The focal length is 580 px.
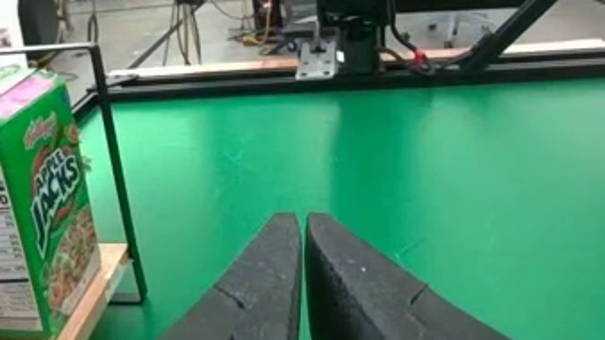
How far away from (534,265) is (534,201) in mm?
89

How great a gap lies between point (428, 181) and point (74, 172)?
1.037 feet

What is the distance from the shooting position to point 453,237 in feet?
1.46

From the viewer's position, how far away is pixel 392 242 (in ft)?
1.46

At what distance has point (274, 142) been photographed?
624mm

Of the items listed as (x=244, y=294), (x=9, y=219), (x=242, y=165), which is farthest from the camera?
(x=242, y=165)

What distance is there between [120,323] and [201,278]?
0.06 metres

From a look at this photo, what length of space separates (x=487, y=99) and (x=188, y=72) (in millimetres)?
417

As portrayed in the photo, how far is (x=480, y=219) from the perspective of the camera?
18.33 inches

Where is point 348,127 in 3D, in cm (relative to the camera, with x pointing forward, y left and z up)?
(64.8, -4.8, 4.7)

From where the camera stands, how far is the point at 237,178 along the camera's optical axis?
21.81 inches

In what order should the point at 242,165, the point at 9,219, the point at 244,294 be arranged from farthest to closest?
1. the point at 242,165
2. the point at 9,219
3. the point at 244,294

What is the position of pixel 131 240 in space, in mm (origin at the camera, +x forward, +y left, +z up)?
(373, 112, -46)

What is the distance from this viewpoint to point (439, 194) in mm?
504

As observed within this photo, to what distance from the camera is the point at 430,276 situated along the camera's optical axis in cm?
40.4

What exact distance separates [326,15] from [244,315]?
697mm

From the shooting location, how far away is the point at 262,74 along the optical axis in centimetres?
81.4

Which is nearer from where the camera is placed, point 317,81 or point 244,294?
point 244,294

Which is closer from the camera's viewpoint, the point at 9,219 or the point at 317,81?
the point at 9,219

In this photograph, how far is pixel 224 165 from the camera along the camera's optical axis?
581 mm

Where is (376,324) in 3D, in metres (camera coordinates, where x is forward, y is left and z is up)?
(0.066, -0.008, -0.017)

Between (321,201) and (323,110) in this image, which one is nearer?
(321,201)

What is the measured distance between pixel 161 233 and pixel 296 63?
424mm
